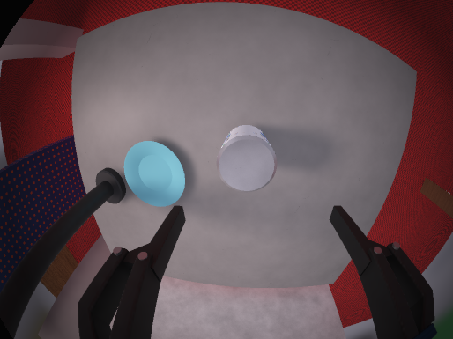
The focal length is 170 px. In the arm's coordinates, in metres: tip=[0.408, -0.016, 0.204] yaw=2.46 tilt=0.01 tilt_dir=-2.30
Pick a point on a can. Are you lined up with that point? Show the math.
Can: pixel (246, 159)
Where the gripper would land: (252, 158)
Error right in the image ≈ -0.008 m
Error up in the image ≈ -0.001 m
Image right, in the arm's axes = (cos(yaw), sin(yaw)) = (cos(2.46), sin(2.46)) = (-0.777, 0.630)
Image up, in the arm's axes = (-sin(yaw), cos(yaw)) = (-0.630, -0.777)
Move = error right * image right + error up * image up = -0.008 * (-0.777, 0.630) + (-0.001) * (-0.630, -0.777) = (0.007, -0.004) m
New position = tip + move = (0.408, -0.016) + (0.007, -0.004) = (0.415, -0.020) m
Distance to move = sqrt(0.007^2 + (-0.004)^2) = 0.008 m
Lined up (within 0.02 m)? 0.008 < 0.02, so yes
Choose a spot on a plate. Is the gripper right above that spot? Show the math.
Plate: pixel (154, 173)
Where the gripper would land: (252, 158)
Error right in the image ≈ -0.195 m
Error up in the image ≈ -0.063 m
Image right, in the arm's axes = (cos(yaw), sin(yaw)) = (cos(2.46), sin(2.46)) = (-0.777, 0.630)
Image up, in the arm's axes = (-sin(yaw), cos(yaw)) = (-0.630, -0.777)
Move = error right * image right + error up * image up = -0.195 * (-0.777, 0.630) + (-0.063) * (-0.630, -0.777) = (0.191, -0.074) m
New position = tip + move = (0.408, -0.016) + (0.191, -0.074) = (0.599, -0.090) m
Distance to move = sqrt(0.191^2 + (-0.074)^2) = 0.205 m
Lined up (within 0.02 m)? 0.205 >= 0.02, so no
